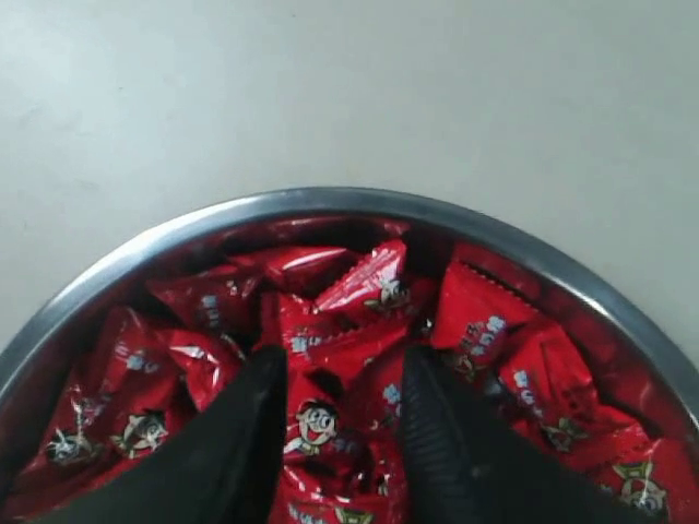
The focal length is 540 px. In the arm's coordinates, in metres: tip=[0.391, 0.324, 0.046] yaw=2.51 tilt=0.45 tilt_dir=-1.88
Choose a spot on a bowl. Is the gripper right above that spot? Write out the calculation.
Bowl: at (619, 341)
Going straight down, the gripper lands at: (361, 359)
Gap right in the image ≈ 0.068 m
Gap up in the image ≈ 0.007 m
Image right, in the arm's axes = (cos(yaw), sin(yaw)) = (cos(2.51), sin(2.51)) = (-0.807, 0.590)
Image up, in the arm's axes = (-sin(yaw), cos(yaw)) = (-0.590, -0.807)
Move = gap right × image right + gap up × image up = 0.068 × (-0.807, 0.590) + 0.007 × (-0.590, -0.807) = (-0.059, 0.034) m
New position = tip + move = (0.391, 0.324) + (-0.059, 0.034) = (0.332, 0.358) m
Distance to move = √((-0.059)² + 0.034²) = 0.068 m
Lined up (within 0.02 m)? 0.068 ≥ 0.02, so no
